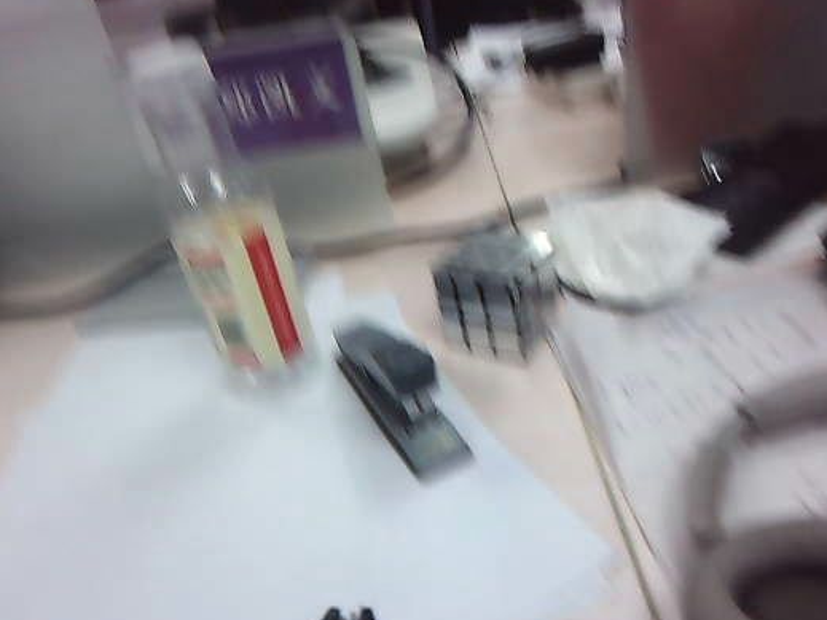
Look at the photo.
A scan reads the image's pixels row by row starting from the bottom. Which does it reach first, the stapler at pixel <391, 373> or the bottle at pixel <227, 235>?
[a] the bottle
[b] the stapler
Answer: b
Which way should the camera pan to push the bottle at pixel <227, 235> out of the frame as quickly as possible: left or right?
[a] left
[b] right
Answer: b
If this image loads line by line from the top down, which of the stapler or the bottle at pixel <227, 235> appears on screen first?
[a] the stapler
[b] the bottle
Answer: b
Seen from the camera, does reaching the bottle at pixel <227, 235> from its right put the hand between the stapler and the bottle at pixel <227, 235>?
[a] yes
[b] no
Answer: a
